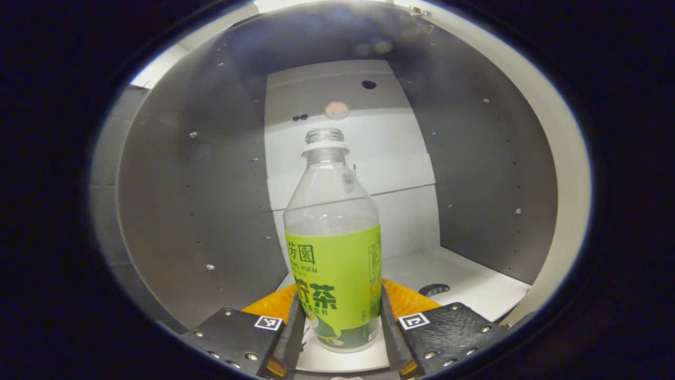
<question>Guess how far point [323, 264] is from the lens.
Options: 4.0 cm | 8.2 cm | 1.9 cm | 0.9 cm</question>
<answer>8.2 cm</answer>
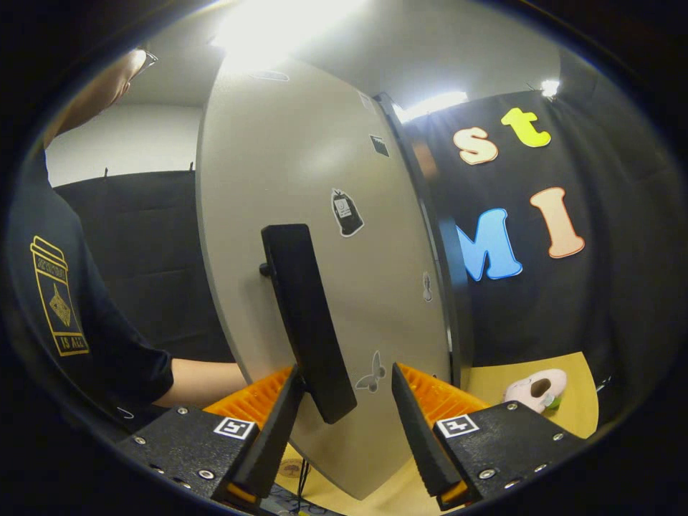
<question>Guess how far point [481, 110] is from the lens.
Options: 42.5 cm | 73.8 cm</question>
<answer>73.8 cm</answer>
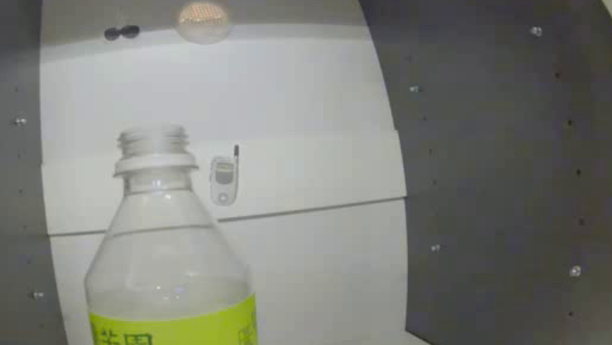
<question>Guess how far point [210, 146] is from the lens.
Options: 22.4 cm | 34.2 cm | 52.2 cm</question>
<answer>34.2 cm</answer>
